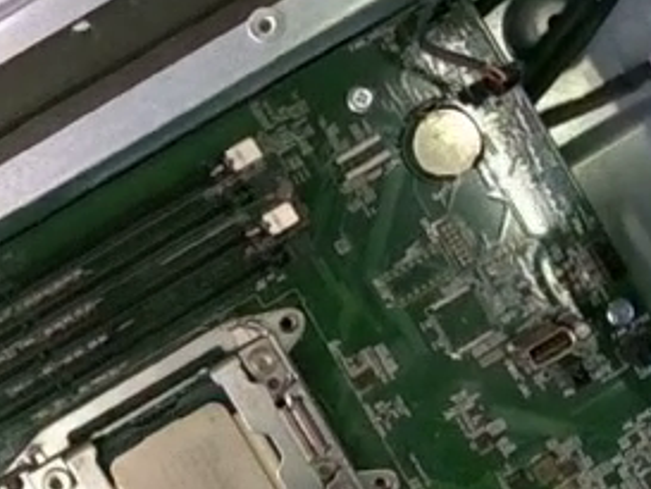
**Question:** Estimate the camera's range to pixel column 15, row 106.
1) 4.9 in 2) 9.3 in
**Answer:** 1

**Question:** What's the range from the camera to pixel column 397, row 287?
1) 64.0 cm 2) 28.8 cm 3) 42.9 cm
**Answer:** 2

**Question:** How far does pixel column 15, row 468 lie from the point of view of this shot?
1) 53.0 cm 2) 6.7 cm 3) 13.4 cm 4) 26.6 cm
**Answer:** 4

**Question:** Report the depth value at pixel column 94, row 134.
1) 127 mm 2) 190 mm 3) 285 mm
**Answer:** 1

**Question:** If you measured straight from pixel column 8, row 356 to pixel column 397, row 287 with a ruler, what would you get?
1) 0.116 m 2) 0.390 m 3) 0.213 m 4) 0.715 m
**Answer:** 1

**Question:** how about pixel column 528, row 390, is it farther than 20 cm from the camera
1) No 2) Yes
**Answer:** 2

